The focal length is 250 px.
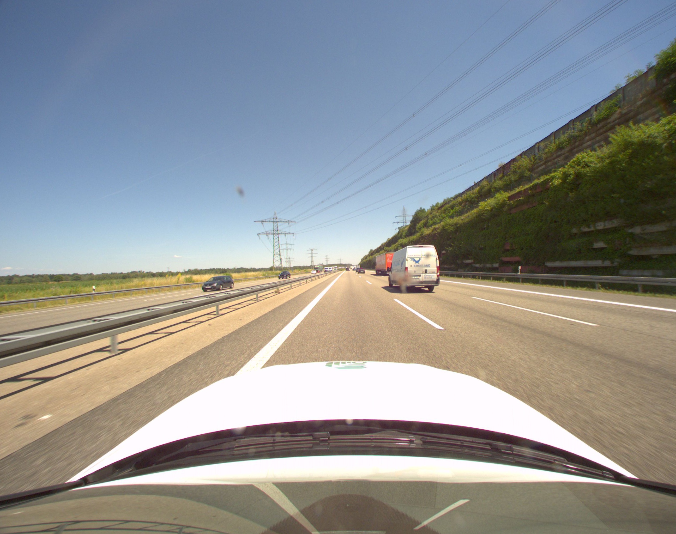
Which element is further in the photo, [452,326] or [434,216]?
[434,216]

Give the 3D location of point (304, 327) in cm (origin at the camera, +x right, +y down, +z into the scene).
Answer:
(-99, 159, 655)

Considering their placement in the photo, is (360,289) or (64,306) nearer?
(360,289)

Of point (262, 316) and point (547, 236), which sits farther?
point (547, 236)

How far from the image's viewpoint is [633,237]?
14847mm

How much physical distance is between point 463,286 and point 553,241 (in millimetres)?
9291

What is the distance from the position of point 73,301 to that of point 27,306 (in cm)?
303

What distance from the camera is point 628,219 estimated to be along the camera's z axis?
590 inches

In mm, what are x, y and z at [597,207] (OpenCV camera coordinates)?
(17177, -3834, 17078)

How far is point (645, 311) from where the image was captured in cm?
749

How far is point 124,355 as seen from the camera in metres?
4.81

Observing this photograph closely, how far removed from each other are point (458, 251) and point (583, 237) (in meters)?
18.5

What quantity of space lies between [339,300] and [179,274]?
3952 centimetres

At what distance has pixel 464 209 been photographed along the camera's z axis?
4920 cm

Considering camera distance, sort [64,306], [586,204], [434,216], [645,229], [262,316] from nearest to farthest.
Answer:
[262,316] < [645,229] < [586,204] < [64,306] < [434,216]

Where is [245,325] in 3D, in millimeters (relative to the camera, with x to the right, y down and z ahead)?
(-2665, 1631, 6946)

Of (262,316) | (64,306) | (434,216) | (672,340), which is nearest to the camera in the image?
(672,340)

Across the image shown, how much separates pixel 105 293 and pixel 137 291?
3.50 metres

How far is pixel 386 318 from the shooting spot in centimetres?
748

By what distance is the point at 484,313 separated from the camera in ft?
26.0

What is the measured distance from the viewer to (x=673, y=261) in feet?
42.1

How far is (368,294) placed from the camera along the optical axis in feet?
47.6

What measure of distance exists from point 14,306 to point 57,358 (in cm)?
2361
